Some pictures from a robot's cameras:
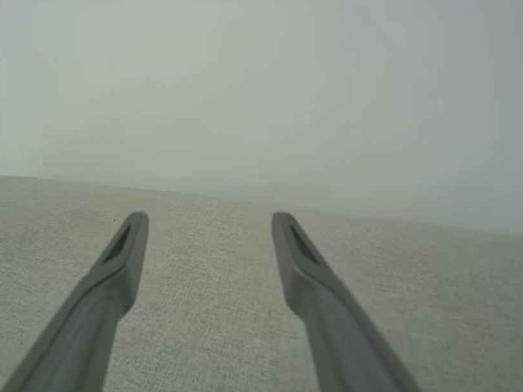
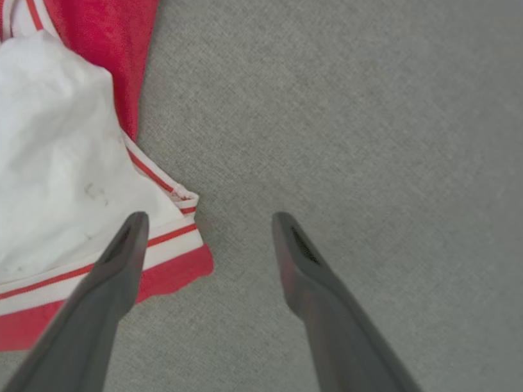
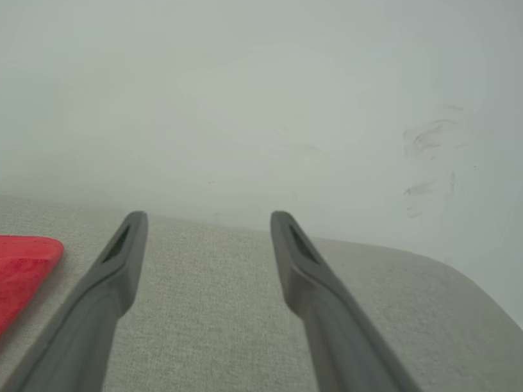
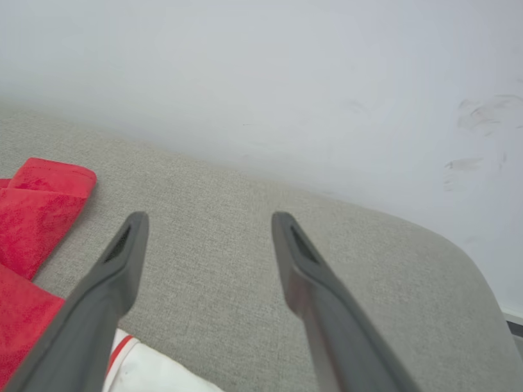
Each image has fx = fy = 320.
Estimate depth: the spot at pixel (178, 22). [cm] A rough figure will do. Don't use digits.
Fifty centimetres
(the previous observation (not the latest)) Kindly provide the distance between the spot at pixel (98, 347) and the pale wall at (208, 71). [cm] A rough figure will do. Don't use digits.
Fifty centimetres
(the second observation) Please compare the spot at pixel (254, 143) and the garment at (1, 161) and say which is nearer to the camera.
The garment at (1, 161)
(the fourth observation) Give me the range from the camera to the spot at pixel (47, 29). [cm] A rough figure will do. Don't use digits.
Fifty-three centimetres
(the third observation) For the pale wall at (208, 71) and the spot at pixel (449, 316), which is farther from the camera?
The pale wall at (208, 71)
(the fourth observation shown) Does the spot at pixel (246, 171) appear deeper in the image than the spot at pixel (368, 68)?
Yes
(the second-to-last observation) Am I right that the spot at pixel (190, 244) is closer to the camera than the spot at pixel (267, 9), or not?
Yes
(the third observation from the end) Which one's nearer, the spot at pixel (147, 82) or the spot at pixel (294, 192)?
The spot at pixel (147, 82)
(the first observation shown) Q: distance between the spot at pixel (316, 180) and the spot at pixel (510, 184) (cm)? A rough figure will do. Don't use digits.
Twenty-six centimetres
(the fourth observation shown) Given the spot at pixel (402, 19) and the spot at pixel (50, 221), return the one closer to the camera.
The spot at pixel (50, 221)
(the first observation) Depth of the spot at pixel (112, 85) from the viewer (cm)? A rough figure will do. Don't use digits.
Fifty-five centimetres
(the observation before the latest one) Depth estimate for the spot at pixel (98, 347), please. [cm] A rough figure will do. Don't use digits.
Seven centimetres
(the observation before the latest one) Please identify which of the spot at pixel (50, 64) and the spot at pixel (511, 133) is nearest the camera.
The spot at pixel (50, 64)
